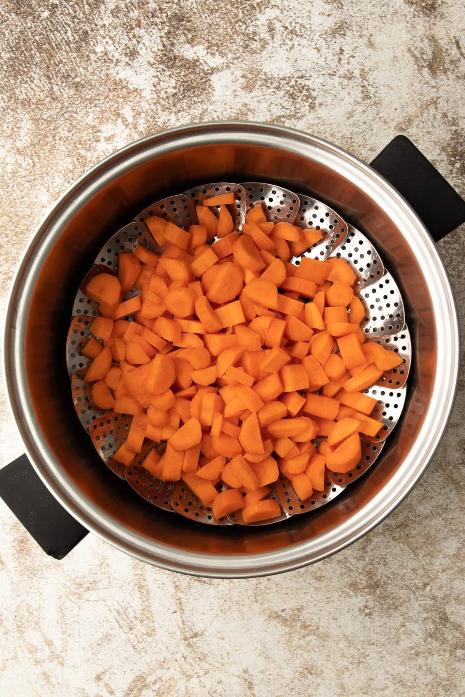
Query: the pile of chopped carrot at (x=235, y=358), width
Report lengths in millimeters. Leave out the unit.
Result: 192
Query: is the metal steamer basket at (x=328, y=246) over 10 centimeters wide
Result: yes
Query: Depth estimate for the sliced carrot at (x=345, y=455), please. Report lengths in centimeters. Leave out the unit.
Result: 36.9
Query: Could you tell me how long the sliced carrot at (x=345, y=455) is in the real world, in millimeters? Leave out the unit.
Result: 26
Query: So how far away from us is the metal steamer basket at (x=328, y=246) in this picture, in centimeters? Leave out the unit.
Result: 40.4
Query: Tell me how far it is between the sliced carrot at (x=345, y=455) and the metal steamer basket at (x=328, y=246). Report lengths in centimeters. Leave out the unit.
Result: 13.2
